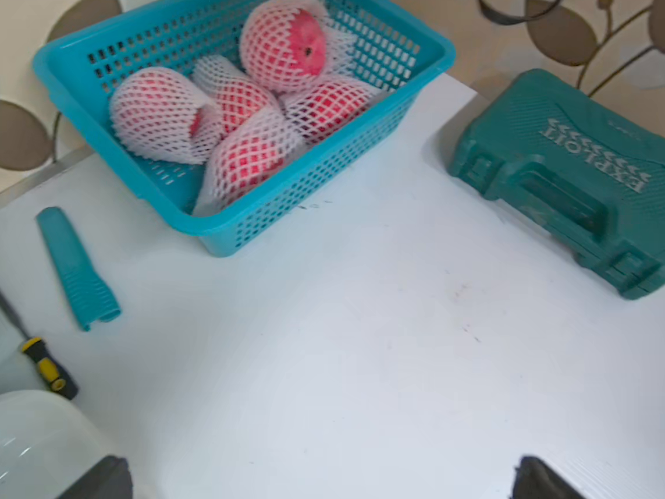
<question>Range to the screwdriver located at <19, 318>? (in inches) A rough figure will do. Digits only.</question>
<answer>13</answer>
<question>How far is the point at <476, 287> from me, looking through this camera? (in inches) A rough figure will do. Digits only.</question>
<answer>16</answer>
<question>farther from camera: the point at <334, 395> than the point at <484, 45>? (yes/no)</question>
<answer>No.</answer>
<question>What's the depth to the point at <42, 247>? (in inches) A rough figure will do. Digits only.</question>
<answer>14</answer>
